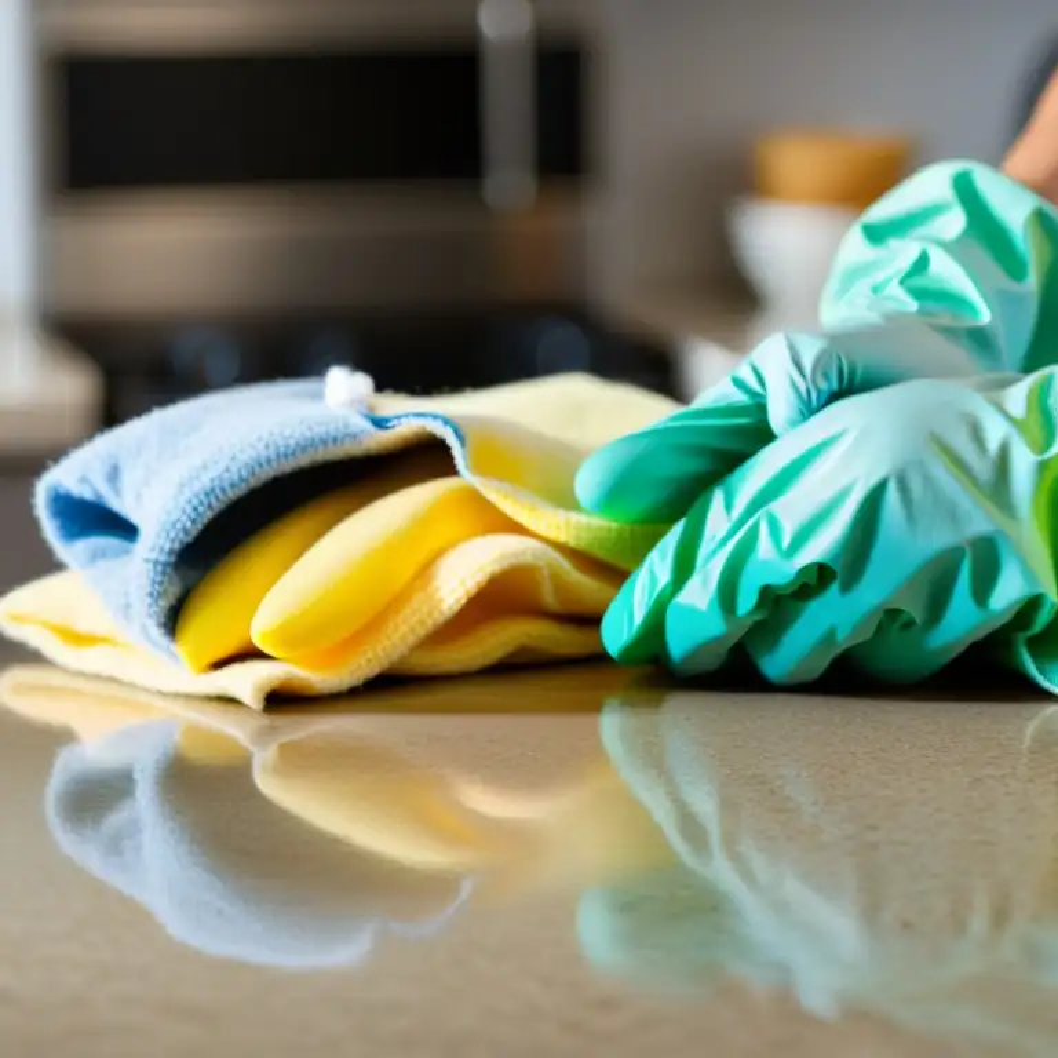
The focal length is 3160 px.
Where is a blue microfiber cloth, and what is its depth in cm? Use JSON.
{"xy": [306, 453], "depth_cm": 109.9}
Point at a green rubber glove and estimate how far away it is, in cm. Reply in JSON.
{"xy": [903, 537], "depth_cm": 103.6}
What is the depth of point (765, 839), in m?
0.912
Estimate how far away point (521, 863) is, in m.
0.895
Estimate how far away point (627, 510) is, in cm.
109.7
